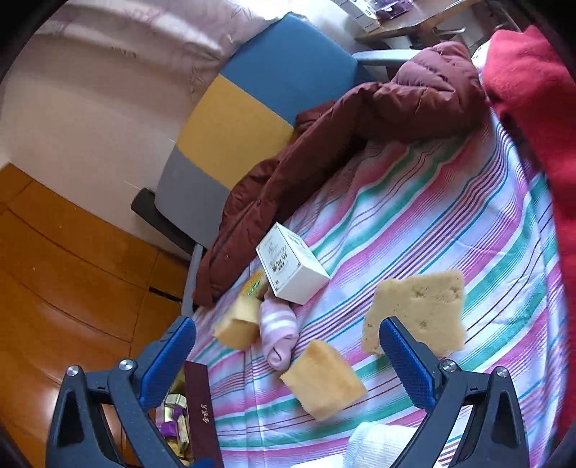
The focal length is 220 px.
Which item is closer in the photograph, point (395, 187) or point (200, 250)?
point (395, 187)

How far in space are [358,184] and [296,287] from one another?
0.158 metres

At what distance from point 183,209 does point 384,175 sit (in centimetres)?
99.6

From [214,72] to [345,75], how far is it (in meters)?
0.547

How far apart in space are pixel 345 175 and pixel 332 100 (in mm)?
547

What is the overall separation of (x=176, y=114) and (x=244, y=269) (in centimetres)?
99.6

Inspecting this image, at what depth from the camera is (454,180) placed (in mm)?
175

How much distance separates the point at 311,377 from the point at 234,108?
0.872m

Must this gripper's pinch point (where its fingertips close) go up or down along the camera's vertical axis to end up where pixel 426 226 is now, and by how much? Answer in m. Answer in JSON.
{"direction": "up", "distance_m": 0.063}

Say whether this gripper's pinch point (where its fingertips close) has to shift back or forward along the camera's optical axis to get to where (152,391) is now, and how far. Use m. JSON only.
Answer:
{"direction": "back", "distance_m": 0.069}

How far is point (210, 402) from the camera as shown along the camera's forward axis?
1.157 feet

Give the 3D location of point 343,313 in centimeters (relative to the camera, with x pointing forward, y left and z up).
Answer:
(23.1, -6.2, -6.6)

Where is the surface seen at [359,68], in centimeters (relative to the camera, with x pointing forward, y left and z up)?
(56.4, -26.3, 66.8)

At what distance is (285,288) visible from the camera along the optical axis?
0.252 m

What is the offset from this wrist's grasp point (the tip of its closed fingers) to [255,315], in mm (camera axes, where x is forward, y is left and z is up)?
(179, 47, -53)

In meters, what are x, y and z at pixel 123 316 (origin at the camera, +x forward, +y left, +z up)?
(1.008, 0.969, -0.381)

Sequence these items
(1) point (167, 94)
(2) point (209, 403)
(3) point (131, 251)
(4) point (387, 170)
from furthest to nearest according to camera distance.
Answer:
(3) point (131, 251) → (1) point (167, 94) → (2) point (209, 403) → (4) point (387, 170)

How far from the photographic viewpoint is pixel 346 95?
224 millimetres

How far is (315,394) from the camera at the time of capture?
17.2 cm

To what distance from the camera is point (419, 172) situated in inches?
8.51

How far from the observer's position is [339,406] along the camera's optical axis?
15.7cm

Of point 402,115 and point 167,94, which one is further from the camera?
point 167,94

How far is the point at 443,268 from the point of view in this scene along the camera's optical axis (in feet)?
0.533

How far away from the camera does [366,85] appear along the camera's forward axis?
195mm

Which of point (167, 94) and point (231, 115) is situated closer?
point (231, 115)

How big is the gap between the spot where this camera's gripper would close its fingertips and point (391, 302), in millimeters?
81

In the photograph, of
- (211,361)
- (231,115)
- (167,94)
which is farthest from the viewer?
(167,94)
